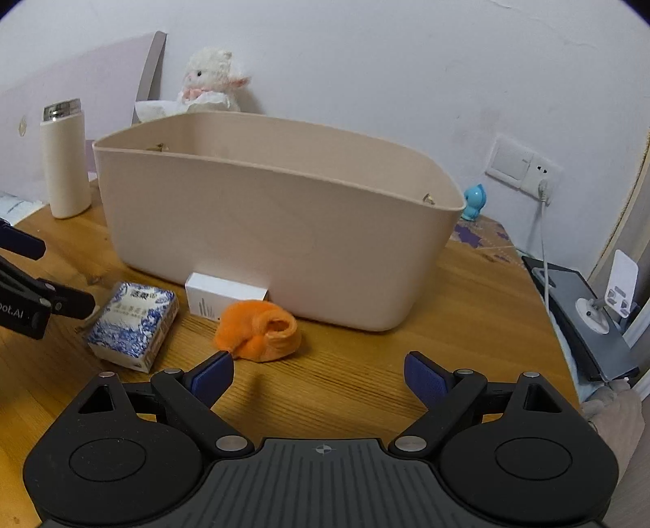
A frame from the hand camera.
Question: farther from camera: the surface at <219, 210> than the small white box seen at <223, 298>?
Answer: No.

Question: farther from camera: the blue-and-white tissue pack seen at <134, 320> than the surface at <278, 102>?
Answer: No.

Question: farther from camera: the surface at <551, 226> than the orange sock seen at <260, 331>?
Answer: Yes.

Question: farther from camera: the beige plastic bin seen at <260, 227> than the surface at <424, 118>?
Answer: No.

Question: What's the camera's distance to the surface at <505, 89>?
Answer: Along the camera's viewing axis, the surface at <505, 89> is 16 inches out.

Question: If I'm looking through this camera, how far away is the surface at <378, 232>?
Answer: The range from the camera to the surface at <378, 232> is 6 inches.

